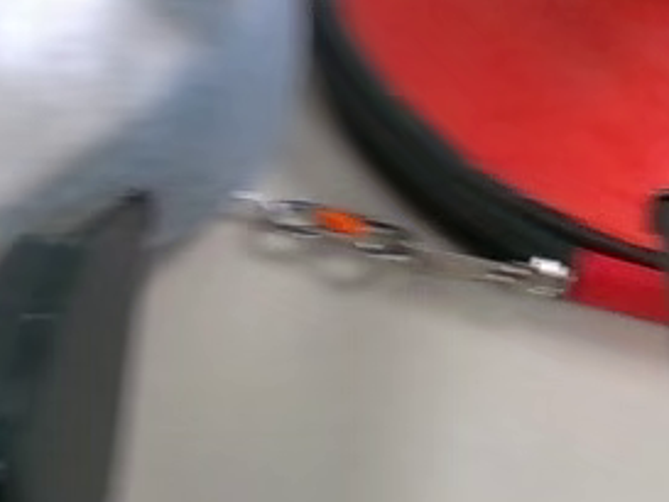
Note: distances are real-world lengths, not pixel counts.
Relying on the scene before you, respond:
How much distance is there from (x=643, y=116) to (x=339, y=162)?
69 mm

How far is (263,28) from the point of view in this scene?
166 millimetres

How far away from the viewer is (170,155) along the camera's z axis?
0.552ft

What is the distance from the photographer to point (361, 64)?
0.215m

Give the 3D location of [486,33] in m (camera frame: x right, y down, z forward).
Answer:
(0.036, -0.052, 0.224)

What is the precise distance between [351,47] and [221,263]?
58 mm

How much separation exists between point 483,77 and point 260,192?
0.185ft

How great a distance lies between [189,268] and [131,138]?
46 mm

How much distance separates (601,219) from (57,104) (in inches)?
4.30

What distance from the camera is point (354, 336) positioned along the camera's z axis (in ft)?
0.650

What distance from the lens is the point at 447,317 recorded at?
7.95 inches

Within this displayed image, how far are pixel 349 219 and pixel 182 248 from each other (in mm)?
36

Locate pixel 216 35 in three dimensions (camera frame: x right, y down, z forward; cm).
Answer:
(-2.0, -3.6, 15.9)

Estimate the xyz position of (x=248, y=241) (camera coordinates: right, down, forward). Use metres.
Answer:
(-0.018, -0.002, 0.207)

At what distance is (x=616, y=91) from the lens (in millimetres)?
217

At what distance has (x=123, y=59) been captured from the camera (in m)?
0.157

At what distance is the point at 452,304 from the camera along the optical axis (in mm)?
204

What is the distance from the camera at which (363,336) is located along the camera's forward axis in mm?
198
